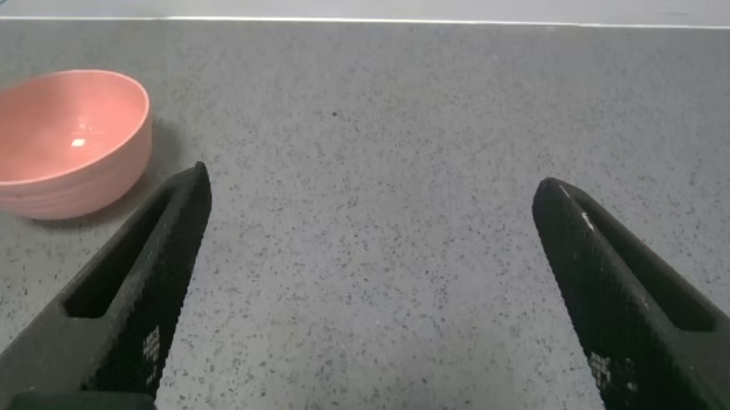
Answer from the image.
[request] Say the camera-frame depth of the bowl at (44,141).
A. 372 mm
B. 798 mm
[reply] A
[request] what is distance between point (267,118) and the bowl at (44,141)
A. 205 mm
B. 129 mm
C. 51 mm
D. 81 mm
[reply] A
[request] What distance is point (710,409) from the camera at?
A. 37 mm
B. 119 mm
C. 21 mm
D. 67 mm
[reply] D
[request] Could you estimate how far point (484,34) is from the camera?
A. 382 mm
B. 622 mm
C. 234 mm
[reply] B
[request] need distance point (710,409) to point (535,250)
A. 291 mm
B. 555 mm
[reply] A
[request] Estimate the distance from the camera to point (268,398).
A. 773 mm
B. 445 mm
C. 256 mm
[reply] C
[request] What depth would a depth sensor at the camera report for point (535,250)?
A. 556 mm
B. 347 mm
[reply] B
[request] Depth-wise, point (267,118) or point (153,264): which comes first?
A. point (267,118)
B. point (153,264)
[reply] B
